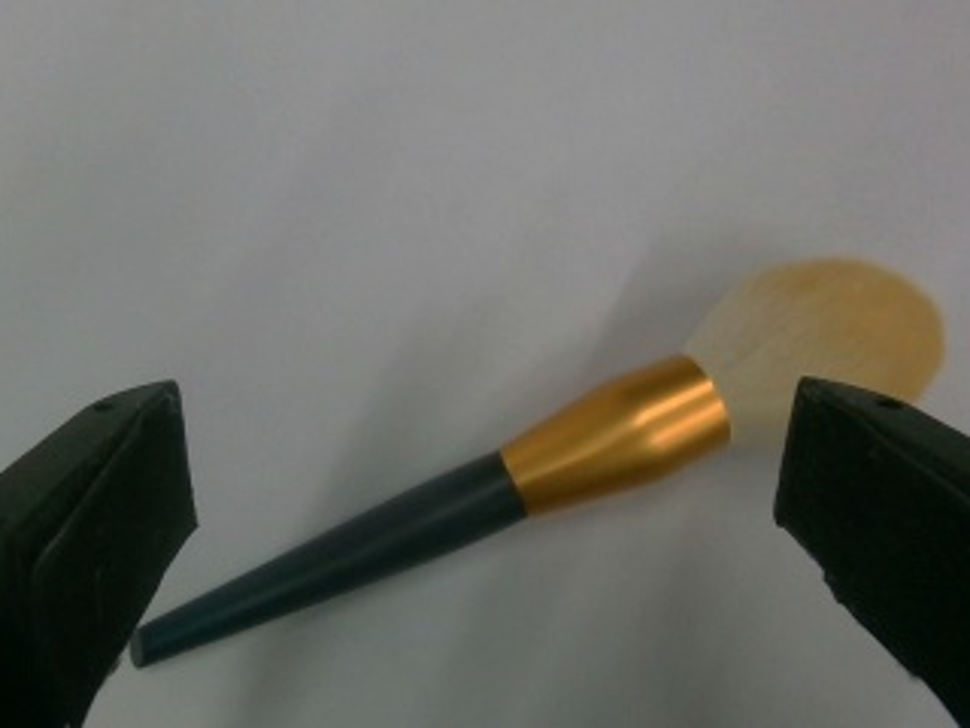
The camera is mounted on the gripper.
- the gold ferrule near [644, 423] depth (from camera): 5.4 inches
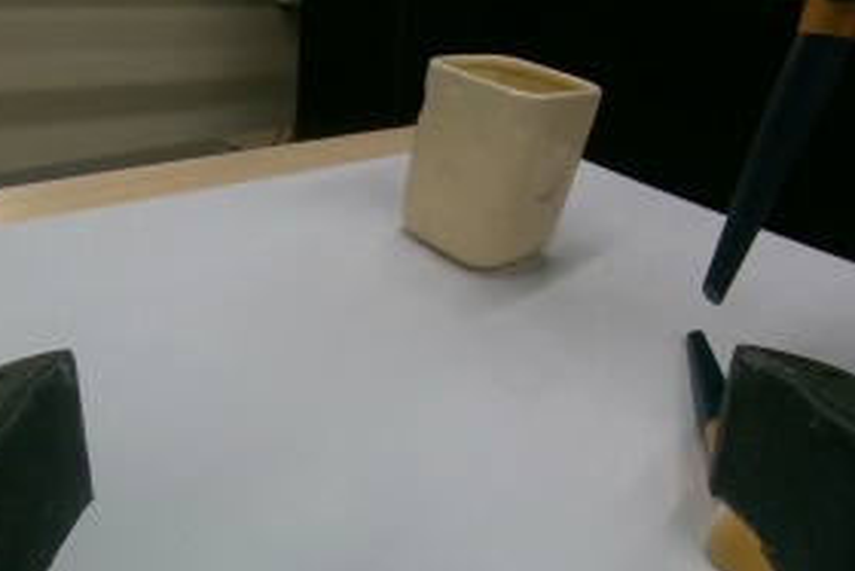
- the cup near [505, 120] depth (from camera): 13.8 inches
